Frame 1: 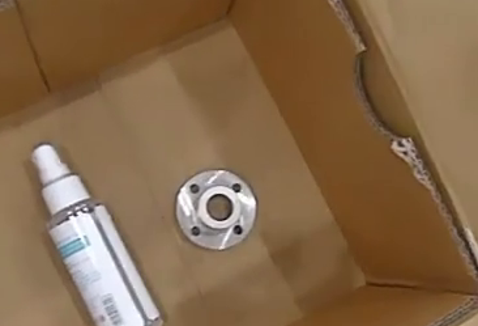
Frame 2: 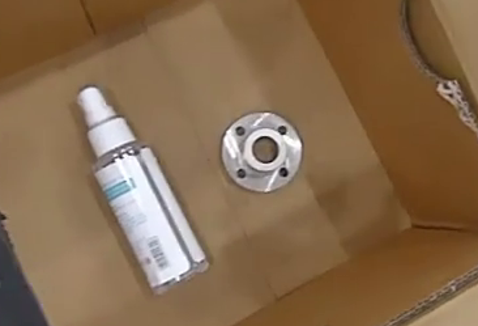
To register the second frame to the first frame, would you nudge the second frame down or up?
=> down
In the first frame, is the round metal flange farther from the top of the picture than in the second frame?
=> yes
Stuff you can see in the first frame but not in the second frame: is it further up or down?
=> up
